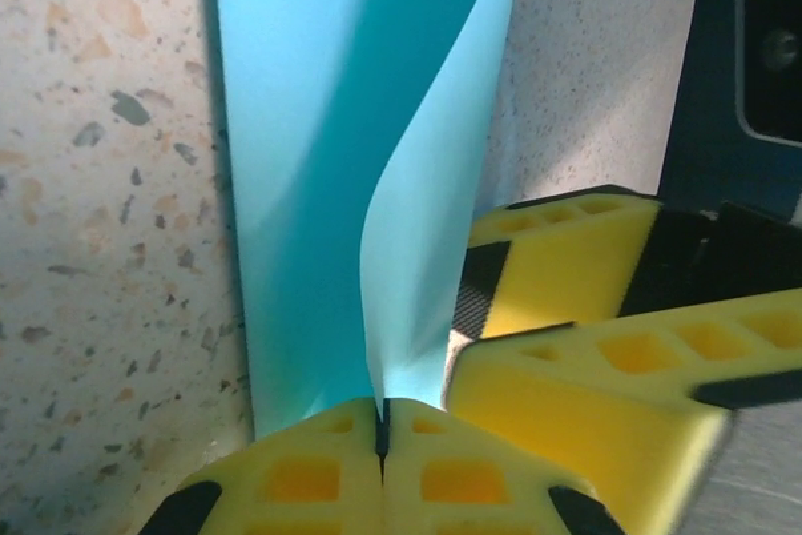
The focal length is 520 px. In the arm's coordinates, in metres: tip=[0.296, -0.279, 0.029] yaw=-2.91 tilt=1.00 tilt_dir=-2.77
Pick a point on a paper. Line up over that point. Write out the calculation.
Paper: at (363, 28)
Spot straight below the gripper: (383, 427)
Error right in the picture ≈ 0.012 m, ignoring height (the point only appears left of the landing spot because of the viewpoint)
Error up in the picture ≈ 0.067 m
Picture right, in the arm's axes = (cos(yaw), sin(yaw)) = (cos(-2.91), sin(-2.91)) = (-0.973, -0.230)
Picture up, in the arm's axes = (-sin(yaw), cos(yaw)) = (0.230, -0.973)
Move = error right * picture right + error up * picture up = 0.012 * (-0.973, -0.230) + 0.067 * (0.230, -0.973) = (0.004, -0.068) m
New position = tip + move = (0.296, -0.279) + (0.004, -0.068) = (0.300, -0.347) m
Distance to move = sqrt(0.004^2 + (-0.068)^2) = 0.068 m
Lined up to begin with (within 0.02 m)? 0.068 >= 0.02, so no
